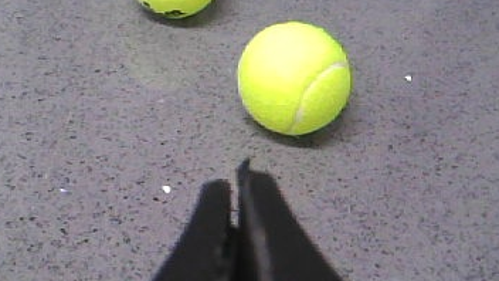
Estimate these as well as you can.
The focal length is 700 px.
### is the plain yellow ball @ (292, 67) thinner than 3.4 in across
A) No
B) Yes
B

